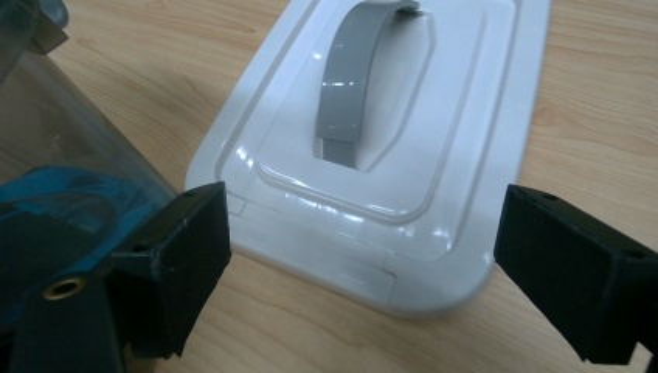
Q: From where this photo was taken, how far away is the white lid at pixel x=373, y=156, in m?
A: 0.184 meters
Q: Depth reading at the spot at x=236, y=42, in m?
A: 0.250 meters
Q: Not the pixel distance, the real one: how far is the white lid at pixel x=373, y=156 from the spot at x=236, y=42, in m?
A: 0.145 meters
Q: Estimate how far from the lens the spot at x=207, y=137 is. (Unit: m)
A: 0.202 meters
